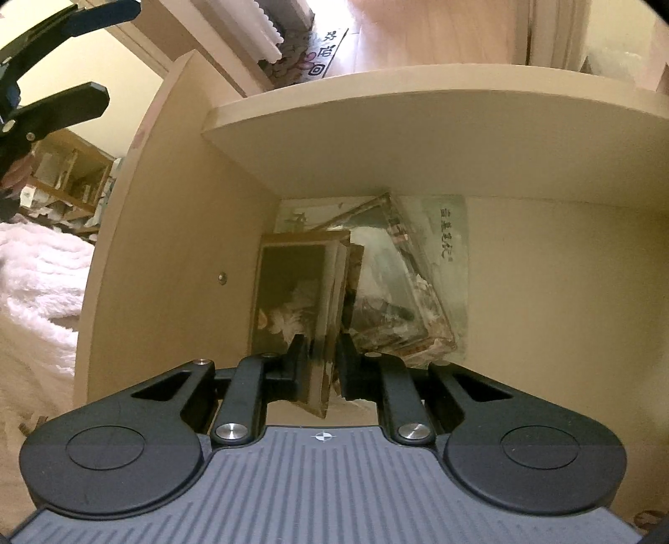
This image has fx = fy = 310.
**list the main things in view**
gripper jaws, frame-like items, cream compartment, fluffy fabric, wood-look floor

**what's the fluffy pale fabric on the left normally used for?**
Soft fluffy fabric like that is normally used for warmth or comfort.

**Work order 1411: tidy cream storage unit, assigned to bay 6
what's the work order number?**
Work order 1411

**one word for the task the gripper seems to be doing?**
Grasping

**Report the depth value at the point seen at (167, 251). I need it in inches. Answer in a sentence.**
The estimated depth of the point seen at (167, 251) from the camera is 5.9 inches.

